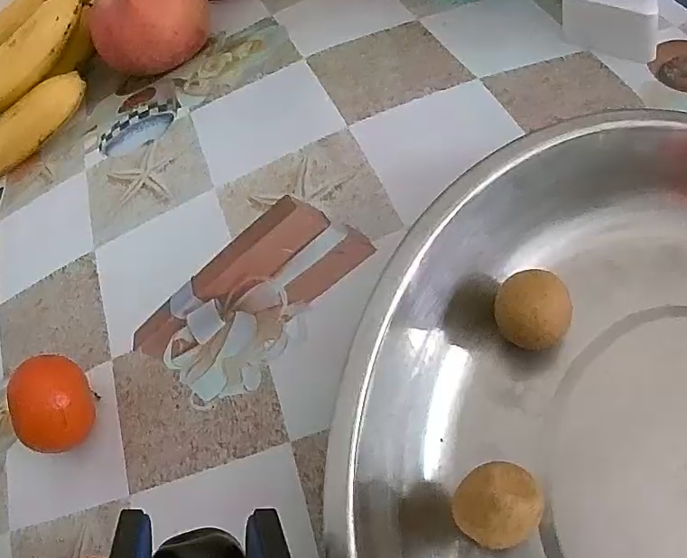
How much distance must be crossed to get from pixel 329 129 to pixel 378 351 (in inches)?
4.97

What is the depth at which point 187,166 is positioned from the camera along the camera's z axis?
259 mm

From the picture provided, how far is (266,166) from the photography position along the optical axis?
0.805 feet

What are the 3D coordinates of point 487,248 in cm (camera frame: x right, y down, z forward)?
(4.8, -1.1, 18.1)

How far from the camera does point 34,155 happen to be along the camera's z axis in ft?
1.025

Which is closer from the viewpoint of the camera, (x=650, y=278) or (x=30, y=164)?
(x=650, y=278)

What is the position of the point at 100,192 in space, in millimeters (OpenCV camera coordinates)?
(-123, -49, 267)

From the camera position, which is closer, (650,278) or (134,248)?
(650,278)

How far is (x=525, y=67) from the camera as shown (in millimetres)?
241

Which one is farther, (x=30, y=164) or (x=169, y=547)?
(x=30, y=164)

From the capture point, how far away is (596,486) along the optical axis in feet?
0.501

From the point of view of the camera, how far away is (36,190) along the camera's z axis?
0.939ft

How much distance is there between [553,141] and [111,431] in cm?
19.9

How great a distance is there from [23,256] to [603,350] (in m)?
0.275

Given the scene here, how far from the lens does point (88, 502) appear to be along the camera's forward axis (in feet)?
0.612

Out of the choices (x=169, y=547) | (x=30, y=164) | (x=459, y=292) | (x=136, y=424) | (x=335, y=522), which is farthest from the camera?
(x=30, y=164)

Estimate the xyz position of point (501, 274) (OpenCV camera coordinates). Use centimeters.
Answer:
(5.4, -0.3, 18.4)

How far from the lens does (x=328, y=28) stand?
288 mm

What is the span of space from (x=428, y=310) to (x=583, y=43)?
177 mm

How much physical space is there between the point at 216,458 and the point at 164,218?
0.386ft

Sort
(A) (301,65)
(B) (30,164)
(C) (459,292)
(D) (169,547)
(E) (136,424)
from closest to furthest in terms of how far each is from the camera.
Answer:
(D) (169,547)
(C) (459,292)
(E) (136,424)
(A) (301,65)
(B) (30,164)

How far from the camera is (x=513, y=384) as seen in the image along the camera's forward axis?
17.4 cm

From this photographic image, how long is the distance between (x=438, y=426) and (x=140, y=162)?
199 millimetres
